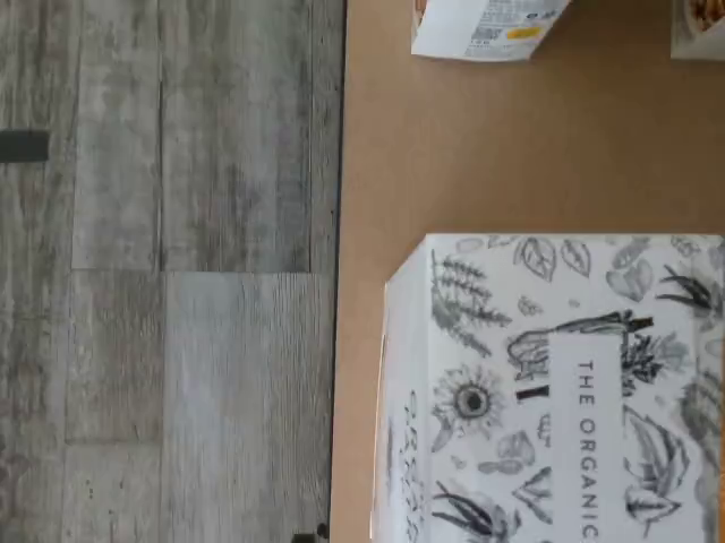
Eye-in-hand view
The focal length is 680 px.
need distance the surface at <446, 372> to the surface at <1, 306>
approx 33.4cm
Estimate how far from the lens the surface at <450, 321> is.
It's about 14.2cm away.
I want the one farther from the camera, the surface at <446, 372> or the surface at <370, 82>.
That would be the surface at <370, 82>.
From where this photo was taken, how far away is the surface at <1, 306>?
Roughly 38.9cm from the viewpoint.
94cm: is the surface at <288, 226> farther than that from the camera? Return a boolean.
false
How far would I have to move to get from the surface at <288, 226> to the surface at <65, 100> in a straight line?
About 14.8cm apart.
